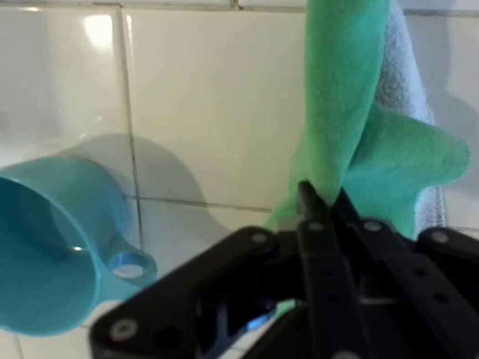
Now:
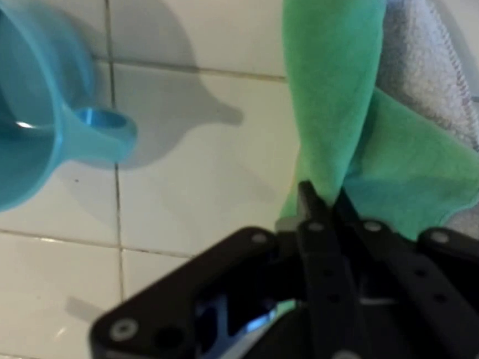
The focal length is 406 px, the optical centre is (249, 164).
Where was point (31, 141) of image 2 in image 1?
[78, 260]
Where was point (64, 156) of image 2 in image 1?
[103, 297]
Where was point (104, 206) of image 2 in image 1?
hidden
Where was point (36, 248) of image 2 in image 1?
[83, 336]
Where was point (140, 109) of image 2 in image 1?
[162, 233]
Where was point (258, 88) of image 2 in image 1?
[255, 217]
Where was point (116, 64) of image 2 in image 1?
[142, 200]
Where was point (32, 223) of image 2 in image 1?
hidden
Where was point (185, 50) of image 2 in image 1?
[195, 190]
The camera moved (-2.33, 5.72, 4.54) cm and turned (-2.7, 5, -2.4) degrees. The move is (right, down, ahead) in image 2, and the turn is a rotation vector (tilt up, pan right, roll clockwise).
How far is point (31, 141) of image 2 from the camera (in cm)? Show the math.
Match in image 1: (78, 260)
Lens distortion: small
Corrected for the turn = (78, 260) rotated by (2.7, -5, 2.4) degrees = (33, 235)
Parallax in y = 235 − 141 = 94 px
Pixels from centre = 235 − 164 = 71 px
Depth = (focal length × move down − pixels from centre × move ahead) / parallax = (406 × 5.72 − 71 × 4.54) / 94 = (2322.32 − 322.34) / 94 = 1999.98 / 94 = 21.3 cm
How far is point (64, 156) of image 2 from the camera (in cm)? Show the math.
Match in image 1: (103, 297)
Lens distortion: small
Corrected for the turn = (103, 297) rotated by (2.7, -5, 2.4) degrees = (59, 273)
Parallax in y = 273 − 156 = 117 px
Pixels from centre = 273 − 164 = 109 px
Depth = (focal length × move down − pixels from centre × move ahead) / parallax = (406 × 5.72 − 109 × 4.54) / 117 = (2322.32 − 494.86) / 117 = 1827.46 / 117 = 15.6 cm
